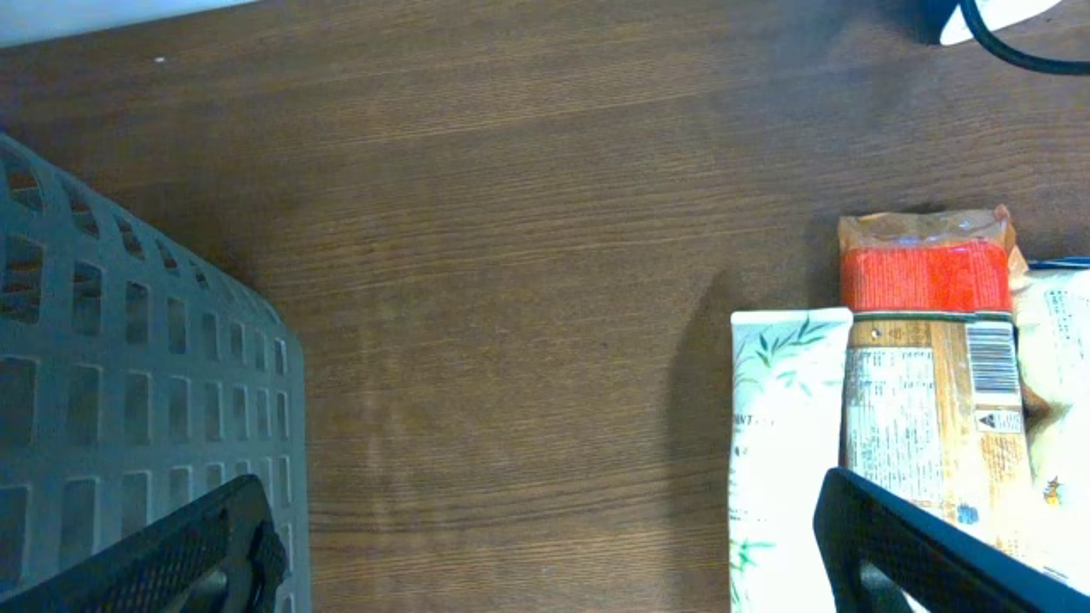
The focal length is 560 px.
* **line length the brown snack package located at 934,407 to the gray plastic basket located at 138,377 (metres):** 0.376
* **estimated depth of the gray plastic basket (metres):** 0.210
